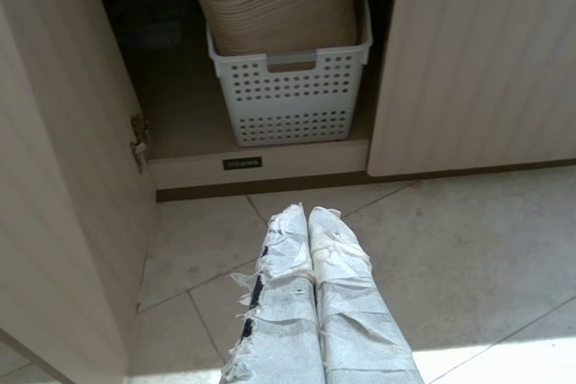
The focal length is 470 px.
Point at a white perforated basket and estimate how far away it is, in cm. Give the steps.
Pixel: (290, 106)
Opposite edges: (224, 97), (365, 64)
Apparent size = √((365 − 224)² + (97 − 64)²) = 145 px
Actual size ≈ 23.6 cm
Depth = focal length × actual size / apparent size = 470 × 23.6 / 145 = 76.5 cm
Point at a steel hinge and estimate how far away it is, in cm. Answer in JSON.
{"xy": [139, 122], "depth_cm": 79.7}
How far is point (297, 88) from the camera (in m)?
0.780
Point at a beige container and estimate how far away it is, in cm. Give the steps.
Pixel: (268, 19)
Opposite edges: (206, 21), (356, 21)
Apparent size = 356 − 206 = 150 px
Actual size ≈ 24.1 cm
Depth = focal length × actual size / apparent size = 470 × 24.1 / 150 = 75.5 cm
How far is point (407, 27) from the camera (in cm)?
61.9
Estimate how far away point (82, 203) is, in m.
0.575
